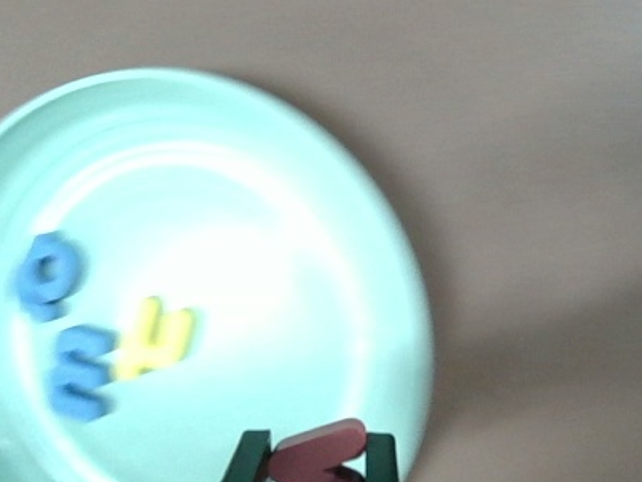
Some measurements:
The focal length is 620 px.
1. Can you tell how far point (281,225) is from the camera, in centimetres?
23.0 cm
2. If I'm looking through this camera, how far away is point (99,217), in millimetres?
250 mm
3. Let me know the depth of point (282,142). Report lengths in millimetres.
216 mm
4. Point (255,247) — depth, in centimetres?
23.5 cm
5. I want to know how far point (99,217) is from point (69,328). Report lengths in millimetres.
47 mm
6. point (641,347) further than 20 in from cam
No
